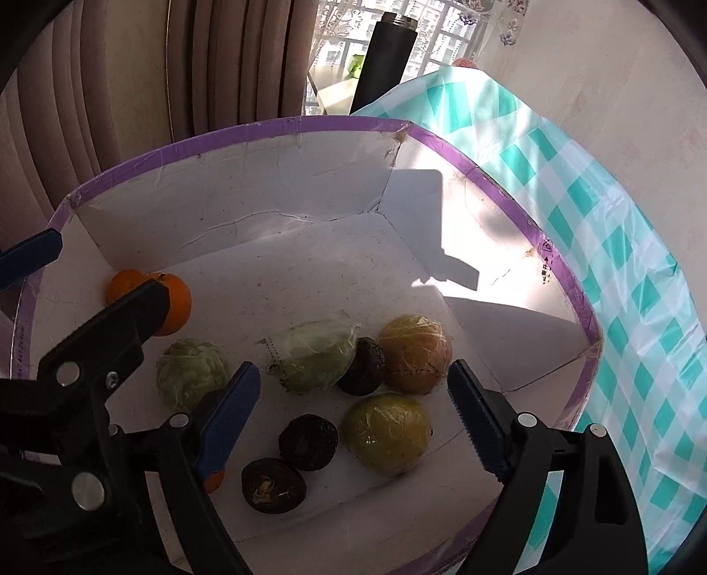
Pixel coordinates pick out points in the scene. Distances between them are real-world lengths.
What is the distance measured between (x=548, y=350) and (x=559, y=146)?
42.2 cm

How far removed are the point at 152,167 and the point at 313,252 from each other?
16.7 centimetres

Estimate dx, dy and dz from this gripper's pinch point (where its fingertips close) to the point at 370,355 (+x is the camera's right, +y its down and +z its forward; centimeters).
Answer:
(0.9, 0.6, 5.1)

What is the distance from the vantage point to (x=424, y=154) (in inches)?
8.61

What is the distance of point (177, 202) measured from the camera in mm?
176

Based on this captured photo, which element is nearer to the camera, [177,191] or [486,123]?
[177,191]

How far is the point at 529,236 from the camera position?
0.169 metres

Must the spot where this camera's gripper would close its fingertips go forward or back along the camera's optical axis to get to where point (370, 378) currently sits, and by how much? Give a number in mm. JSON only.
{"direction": "forward", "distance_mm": 46}

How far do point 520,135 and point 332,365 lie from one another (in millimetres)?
425

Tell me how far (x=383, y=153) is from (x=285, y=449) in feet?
0.837

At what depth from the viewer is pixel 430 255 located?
261 millimetres

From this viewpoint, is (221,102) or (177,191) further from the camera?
(221,102)

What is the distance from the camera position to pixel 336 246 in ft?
0.875

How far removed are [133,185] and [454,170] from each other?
0.258 meters

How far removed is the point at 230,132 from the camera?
16.0cm

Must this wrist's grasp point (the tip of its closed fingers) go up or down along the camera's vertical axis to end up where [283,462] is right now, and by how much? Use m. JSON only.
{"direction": "down", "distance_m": 0.070}

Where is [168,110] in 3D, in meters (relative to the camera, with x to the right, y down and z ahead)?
(-0.495, -0.482, 0.466)

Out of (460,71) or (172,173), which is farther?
(460,71)

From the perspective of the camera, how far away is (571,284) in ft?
0.476

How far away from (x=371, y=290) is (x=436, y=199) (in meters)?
0.103

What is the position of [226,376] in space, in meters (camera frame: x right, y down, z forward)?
(-0.092, 0.059, 0.171)

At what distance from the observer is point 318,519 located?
0.133 metres

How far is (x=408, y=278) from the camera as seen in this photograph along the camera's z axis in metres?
0.262

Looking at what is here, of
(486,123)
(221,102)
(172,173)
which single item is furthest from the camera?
(221,102)

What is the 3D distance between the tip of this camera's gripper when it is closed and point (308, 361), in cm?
3.8

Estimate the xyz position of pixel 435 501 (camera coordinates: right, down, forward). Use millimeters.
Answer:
(41, 108, 106)

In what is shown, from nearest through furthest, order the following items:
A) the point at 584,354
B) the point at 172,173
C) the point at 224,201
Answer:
the point at 584,354
the point at 172,173
the point at 224,201
